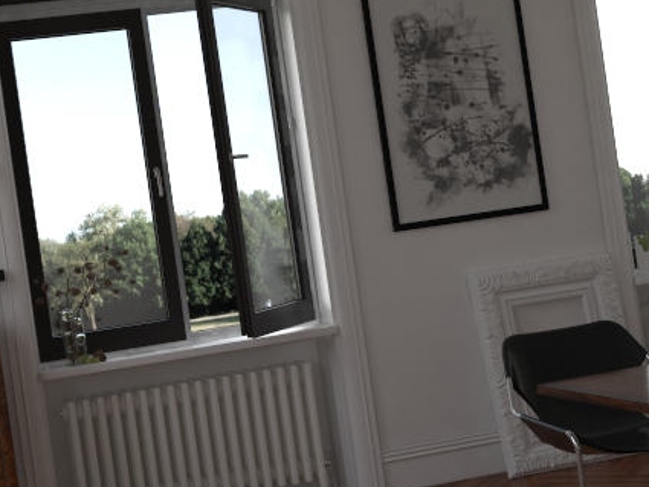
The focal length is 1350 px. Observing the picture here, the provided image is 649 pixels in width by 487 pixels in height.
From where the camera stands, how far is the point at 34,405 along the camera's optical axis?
256 inches

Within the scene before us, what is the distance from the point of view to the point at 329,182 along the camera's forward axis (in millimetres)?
6993

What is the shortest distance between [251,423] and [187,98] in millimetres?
3773

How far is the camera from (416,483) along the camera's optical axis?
7.13 metres

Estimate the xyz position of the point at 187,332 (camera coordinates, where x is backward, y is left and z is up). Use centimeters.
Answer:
(-704, 72, -46)

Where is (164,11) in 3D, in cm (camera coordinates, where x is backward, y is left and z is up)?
(-709, 85, 123)

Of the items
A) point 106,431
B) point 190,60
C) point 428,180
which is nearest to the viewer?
point 106,431

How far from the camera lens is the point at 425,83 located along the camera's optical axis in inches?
283

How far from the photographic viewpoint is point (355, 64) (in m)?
7.08

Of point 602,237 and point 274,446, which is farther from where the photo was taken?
point 602,237

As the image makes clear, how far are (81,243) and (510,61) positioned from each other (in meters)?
2.48

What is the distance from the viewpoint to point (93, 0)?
22.7ft

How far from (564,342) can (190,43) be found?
5231mm

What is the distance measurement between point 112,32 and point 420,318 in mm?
2192

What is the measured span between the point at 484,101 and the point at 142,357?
89.6 inches

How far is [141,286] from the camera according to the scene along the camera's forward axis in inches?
275

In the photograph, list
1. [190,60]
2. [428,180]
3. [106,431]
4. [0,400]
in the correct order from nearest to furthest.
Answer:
[0,400] < [106,431] < [428,180] < [190,60]

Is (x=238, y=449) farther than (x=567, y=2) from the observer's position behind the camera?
No

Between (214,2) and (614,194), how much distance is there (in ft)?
8.05

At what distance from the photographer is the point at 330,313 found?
277 inches

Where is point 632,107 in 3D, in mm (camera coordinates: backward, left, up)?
(-7907, -1739, 773)

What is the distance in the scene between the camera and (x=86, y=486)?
671cm
